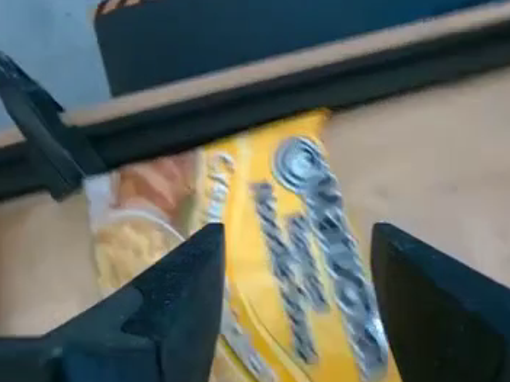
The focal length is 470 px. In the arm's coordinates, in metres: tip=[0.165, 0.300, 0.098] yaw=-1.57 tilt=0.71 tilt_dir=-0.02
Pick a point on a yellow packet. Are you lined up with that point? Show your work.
Yellow packet: pixel (292, 234)
Where the gripper would land if lowered vertically: (276, 278)
Error right in the image ≈ 0.007 m
Error up in the image ≈ 0.017 m
Image right, in the arm's axes = (cos(yaw), sin(yaw)) = (cos(-1.57), sin(-1.57)) = (0.001, -1.000)
Image up, in the arm's axes = (-sin(yaw), cos(yaw)) = (1.000, 0.001)
Move = error right * image right + error up * image up = 0.007 * (0.001, -1.000) + 0.017 * (1.000, 0.001) = (0.017, -0.007) m
Target = tip + move = (0.165, 0.300) + (0.017, -0.007) = (0.182, 0.293) m
Distance to move = sqrt(0.017^2 + (-0.007)^2) = 0.018 m
Lined up (within 0.02 m)? 0.018 < 0.02, so yes
